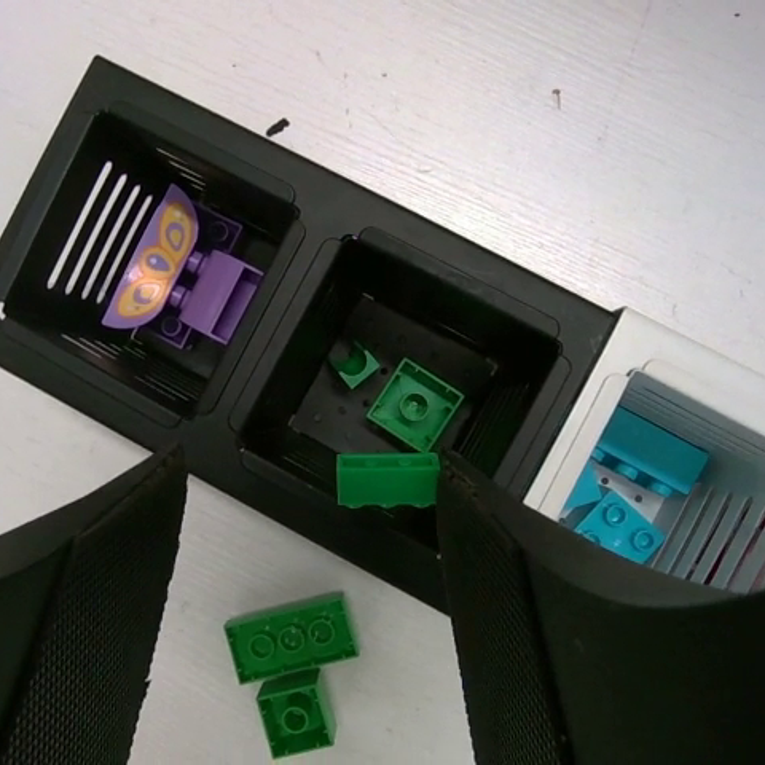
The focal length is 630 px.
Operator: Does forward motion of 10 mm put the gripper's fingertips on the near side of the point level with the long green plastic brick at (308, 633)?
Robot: yes
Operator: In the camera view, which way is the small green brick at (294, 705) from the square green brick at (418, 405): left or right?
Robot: left
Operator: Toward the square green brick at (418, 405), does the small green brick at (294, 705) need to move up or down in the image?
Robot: up
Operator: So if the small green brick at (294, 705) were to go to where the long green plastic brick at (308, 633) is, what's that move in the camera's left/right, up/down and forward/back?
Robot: 7 mm right / 33 mm up / 8 mm forward
